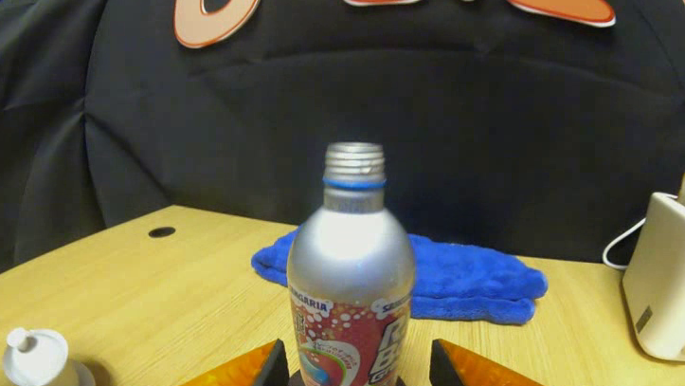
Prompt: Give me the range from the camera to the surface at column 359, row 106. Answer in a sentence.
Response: From where the picture was taken, the surface at column 359, row 106 is about 41 cm away.

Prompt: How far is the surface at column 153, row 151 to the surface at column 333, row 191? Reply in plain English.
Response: Straight-line distance, the surface at column 153, row 151 to the surface at column 333, row 191: 56 cm.

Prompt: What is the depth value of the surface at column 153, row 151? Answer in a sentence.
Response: The surface at column 153, row 151 has a depth from the camera of 52 cm.

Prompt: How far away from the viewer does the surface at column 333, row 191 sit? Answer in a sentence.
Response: Looking through the camera, the surface at column 333, row 191 is about 12 cm away.

